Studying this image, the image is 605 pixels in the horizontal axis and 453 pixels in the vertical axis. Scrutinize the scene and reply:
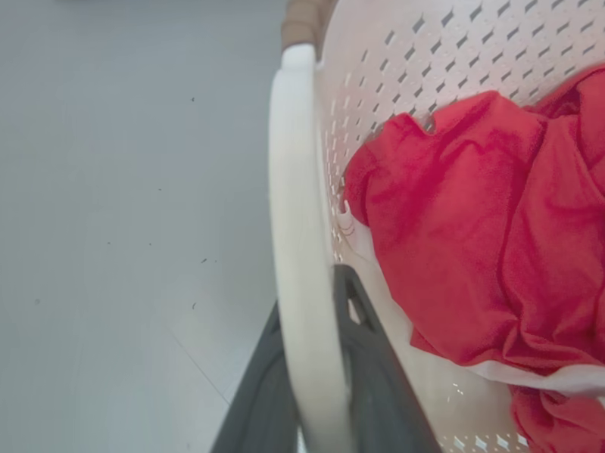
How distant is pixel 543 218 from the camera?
182mm

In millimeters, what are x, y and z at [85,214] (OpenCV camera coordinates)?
(-138, -8, 244)

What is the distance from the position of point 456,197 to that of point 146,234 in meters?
0.189

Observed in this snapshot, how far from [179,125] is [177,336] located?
13.4 cm

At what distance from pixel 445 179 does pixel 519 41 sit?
7.8 centimetres

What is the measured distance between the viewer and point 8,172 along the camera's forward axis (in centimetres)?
24.8

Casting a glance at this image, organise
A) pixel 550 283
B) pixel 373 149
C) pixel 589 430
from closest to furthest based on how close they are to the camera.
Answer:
1. pixel 589 430
2. pixel 550 283
3. pixel 373 149

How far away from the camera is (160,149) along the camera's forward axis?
246 mm

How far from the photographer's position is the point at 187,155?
24.5cm

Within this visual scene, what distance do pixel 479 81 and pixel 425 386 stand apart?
0.172 meters

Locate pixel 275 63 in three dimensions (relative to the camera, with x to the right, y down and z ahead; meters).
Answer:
(-0.019, -0.110, 0.250)

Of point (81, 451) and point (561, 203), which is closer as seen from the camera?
point (561, 203)

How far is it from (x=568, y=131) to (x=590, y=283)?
77 millimetres

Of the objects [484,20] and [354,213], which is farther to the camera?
[354,213]

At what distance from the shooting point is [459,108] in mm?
207

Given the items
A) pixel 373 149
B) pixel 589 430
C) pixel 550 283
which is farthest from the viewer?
pixel 373 149

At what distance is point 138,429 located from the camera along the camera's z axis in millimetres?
229

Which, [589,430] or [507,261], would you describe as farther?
[507,261]

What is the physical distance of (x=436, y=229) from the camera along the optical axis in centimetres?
20.3

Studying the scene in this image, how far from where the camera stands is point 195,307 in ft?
0.770

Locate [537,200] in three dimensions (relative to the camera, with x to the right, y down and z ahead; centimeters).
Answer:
(12.1, -1.3, 18.4)

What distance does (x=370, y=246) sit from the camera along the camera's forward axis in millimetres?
224

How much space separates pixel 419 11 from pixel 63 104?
0.231 m
